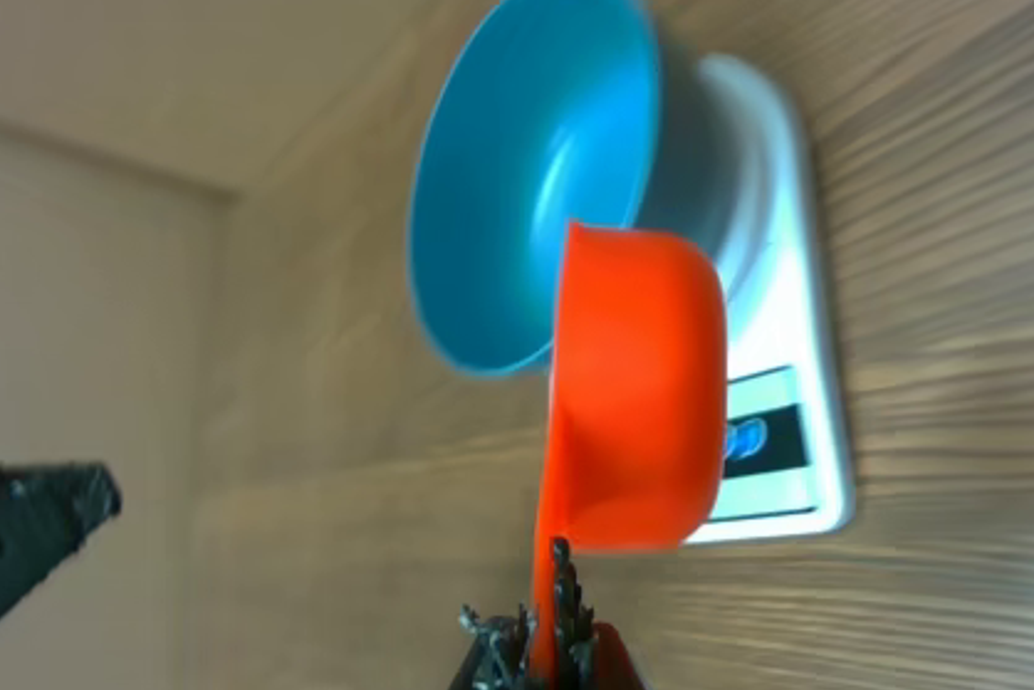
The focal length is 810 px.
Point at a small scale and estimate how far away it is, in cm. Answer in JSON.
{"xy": [785, 495], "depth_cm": 30.1}
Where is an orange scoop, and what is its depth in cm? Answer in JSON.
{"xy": [636, 429], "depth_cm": 12.5}
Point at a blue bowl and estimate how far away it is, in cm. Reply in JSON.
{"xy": [575, 134], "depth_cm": 38.4}
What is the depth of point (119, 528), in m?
0.893
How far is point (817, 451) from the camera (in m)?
0.292
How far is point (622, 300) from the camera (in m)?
0.130
